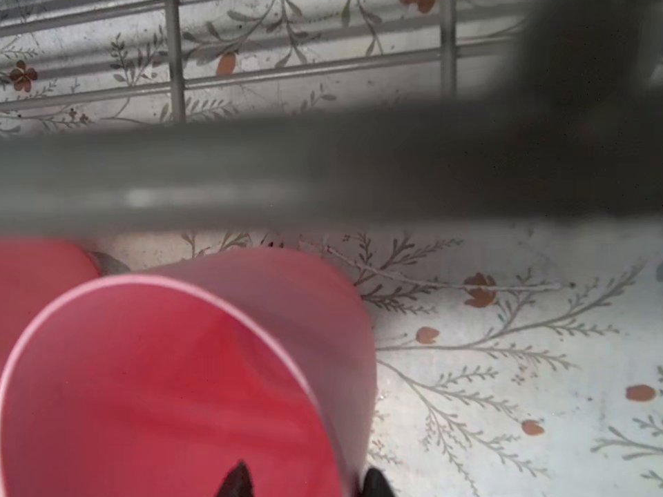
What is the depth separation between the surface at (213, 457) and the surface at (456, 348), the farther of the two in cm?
About 2.5 cm.
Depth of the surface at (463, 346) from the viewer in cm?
About 17.5 cm.
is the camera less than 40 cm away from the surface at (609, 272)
Yes.
